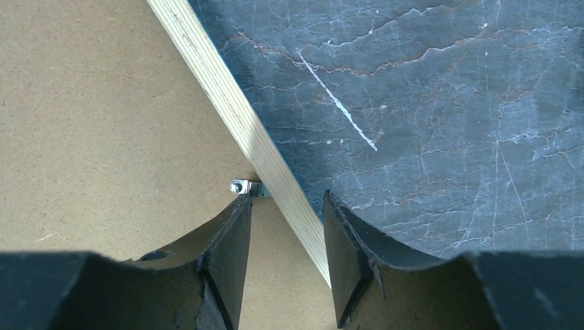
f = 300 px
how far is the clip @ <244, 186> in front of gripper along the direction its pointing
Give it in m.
0.007
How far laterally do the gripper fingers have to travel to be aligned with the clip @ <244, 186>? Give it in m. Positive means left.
+0.022
